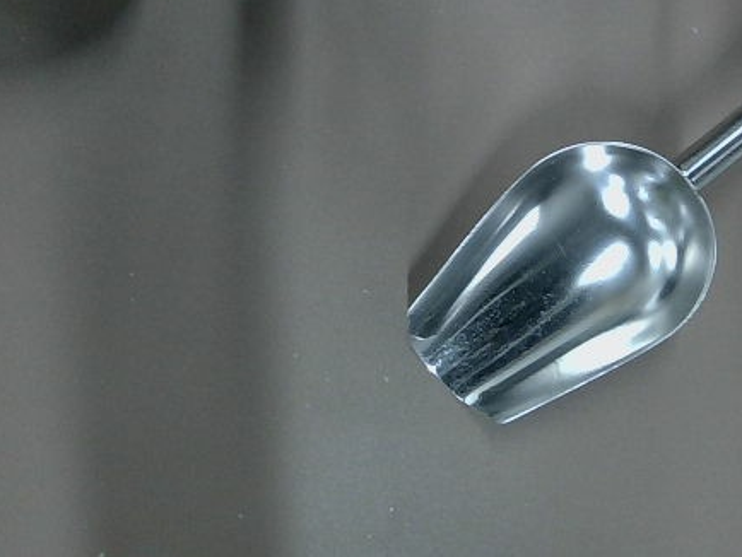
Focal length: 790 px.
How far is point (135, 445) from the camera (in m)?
0.362
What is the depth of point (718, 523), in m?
0.390
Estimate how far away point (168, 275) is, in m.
0.359
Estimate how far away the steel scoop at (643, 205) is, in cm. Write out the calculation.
Physical size: about 8.1 cm
Endpoints: (609, 142), (698, 304)
Size in the image = sqrt((698 - 609)^2 + (304 - 142)^2) = 185 px
Distance from the camera = focal length * physical size / size in the image = 790 * 8.1 / 185 = 34.6 cm
